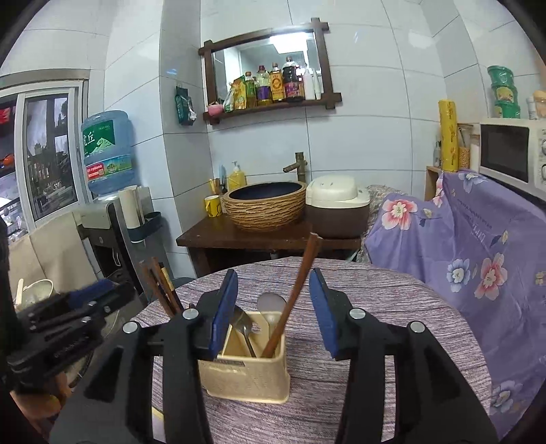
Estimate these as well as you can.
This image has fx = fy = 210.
Give me the range from the camera to pixel (124,70). 0.693 m.
Tell me if pixel (183,59) is beyond 0.4 m from the camera. Yes or no? Yes.
Tell me whether pixel (325,231) is closer to the camera than pixel (337,82). Yes or no? Yes.
Which is closer: pixel (274,331), pixel (322,198)? Pixel (274,331).
